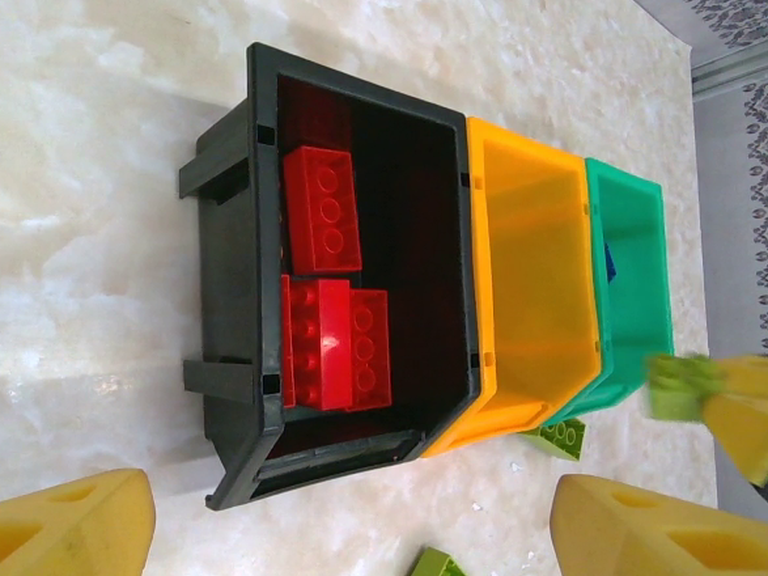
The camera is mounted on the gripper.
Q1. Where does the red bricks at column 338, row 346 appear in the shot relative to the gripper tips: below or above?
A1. In the shot, the red bricks at column 338, row 346 is above the gripper tips.

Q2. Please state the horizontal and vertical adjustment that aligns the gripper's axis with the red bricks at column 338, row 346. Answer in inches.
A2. Aligning the claw with the red bricks at column 338, row 346 in gripper coordinates takes 0.3 in left and 2.2 in down.

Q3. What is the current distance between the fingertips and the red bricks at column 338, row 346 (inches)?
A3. The fingertips are 6.3 in from the red bricks at column 338, row 346.

